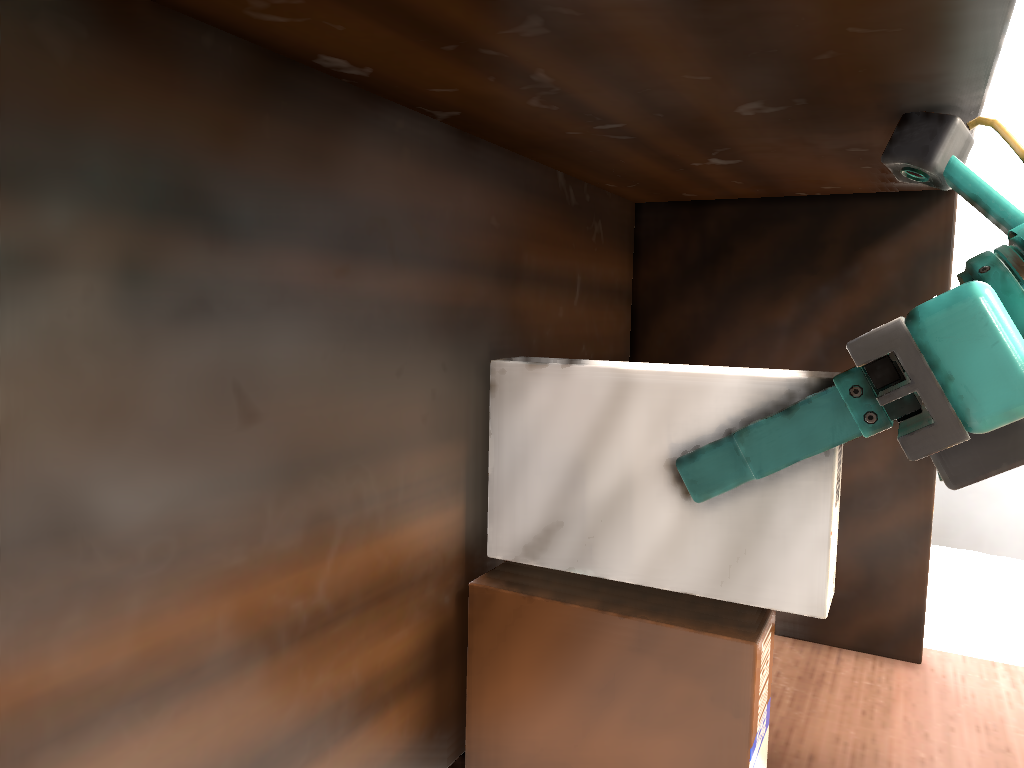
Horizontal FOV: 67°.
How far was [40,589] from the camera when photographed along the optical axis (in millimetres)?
202

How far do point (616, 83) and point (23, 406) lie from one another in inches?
8.65

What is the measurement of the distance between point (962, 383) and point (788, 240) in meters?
0.313

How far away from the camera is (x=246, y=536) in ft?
0.868

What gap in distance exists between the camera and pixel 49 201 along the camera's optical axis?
0.649 feet

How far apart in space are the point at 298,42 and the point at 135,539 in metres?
0.163

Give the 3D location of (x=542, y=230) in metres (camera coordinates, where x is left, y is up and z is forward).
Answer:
(-0.018, 0.090, 0.455)

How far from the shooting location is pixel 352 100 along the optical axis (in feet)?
0.979

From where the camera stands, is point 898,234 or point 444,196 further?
point 898,234

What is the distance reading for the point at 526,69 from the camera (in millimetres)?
274

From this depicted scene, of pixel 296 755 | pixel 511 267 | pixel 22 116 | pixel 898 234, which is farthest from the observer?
pixel 898 234

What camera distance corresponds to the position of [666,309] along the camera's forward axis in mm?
594

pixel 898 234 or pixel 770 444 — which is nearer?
pixel 770 444

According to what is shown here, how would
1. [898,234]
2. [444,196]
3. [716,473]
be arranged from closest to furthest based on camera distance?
[716,473], [444,196], [898,234]

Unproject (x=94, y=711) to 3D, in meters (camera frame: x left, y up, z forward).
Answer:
(0.117, -0.092, 0.218)

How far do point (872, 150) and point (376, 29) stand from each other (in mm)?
271

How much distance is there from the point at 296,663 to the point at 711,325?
397 mm

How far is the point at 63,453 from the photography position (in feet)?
0.673

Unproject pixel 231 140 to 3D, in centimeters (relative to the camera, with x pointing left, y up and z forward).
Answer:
(8.9, 7.8, 24.8)

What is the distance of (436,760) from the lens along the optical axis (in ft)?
1.268

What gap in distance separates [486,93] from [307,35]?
0.082 meters

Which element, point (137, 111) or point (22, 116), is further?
point (137, 111)

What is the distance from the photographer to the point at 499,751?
38.6 cm
